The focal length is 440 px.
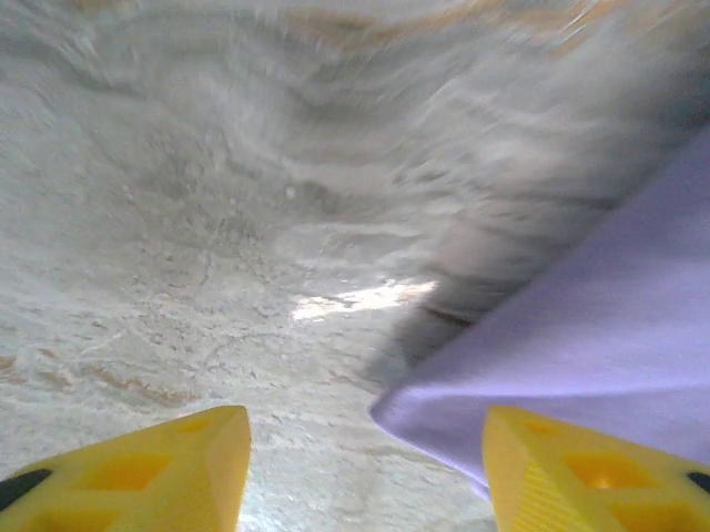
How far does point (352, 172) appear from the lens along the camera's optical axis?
0.352ft

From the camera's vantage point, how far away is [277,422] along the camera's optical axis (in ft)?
0.46

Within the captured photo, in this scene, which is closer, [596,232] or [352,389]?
[596,232]

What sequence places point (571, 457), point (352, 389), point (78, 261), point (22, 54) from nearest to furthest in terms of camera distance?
point (571, 457) < point (22, 54) < point (78, 261) < point (352, 389)

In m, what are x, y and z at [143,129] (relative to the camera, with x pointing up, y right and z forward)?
(0.032, -0.051, 0.101)

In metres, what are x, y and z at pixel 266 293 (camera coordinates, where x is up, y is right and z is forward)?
(-0.007, -0.026, 0.121)

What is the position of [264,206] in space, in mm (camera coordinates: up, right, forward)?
(15, -24, 110)

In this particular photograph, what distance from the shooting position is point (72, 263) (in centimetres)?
11.5

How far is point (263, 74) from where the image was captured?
3.82 inches

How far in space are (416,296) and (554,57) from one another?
0.221 feet

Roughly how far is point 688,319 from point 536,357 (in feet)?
0.12

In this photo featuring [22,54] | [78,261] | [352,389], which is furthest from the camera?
[352,389]

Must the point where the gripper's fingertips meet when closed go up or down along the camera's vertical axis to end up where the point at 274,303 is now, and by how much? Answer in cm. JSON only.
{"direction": "up", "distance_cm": 2.5}

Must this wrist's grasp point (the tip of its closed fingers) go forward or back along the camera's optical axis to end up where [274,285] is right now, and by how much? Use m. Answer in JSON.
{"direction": "forward", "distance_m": 0.027}

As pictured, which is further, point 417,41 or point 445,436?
point 445,436

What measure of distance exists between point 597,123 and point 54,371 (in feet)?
0.54

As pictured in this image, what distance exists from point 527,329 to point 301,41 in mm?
89

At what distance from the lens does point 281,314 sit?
12.4cm

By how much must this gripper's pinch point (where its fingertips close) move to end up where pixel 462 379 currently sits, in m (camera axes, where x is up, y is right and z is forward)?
(0.004, 0.027, 0.027)

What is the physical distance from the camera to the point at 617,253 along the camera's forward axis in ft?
0.34

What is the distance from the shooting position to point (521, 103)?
0.10 m

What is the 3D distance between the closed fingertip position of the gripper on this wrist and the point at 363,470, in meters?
0.07

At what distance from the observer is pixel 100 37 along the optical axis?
0.304 ft

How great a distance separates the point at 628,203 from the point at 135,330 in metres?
0.14

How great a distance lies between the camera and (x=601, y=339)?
109mm

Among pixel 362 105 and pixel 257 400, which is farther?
pixel 257 400
